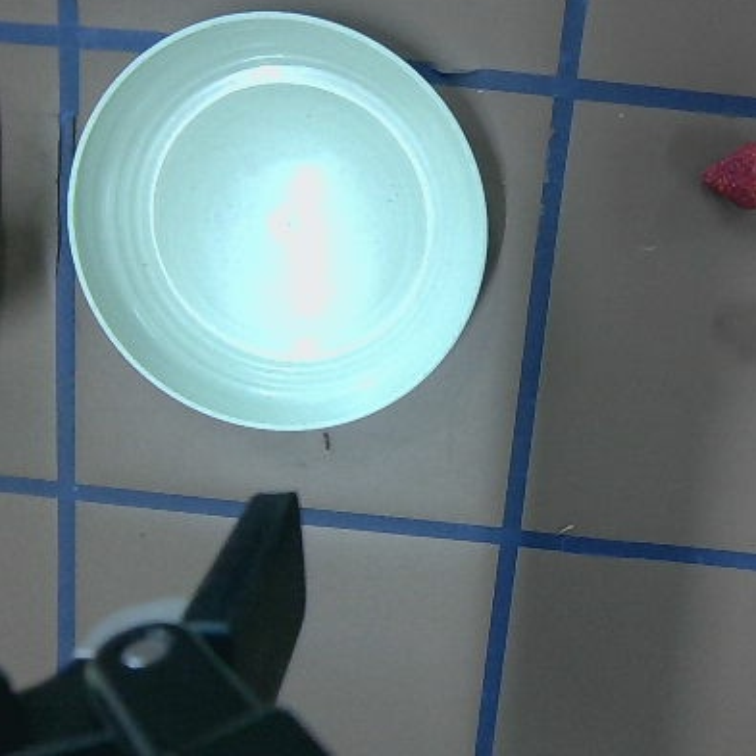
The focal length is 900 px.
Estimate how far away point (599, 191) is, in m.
0.44
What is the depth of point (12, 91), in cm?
43.6
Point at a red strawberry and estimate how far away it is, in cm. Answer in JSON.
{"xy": [753, 177], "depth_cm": 41.2}
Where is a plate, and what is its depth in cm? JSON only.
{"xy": [279, 202], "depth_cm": 43.9}
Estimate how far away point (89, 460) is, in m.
0.48
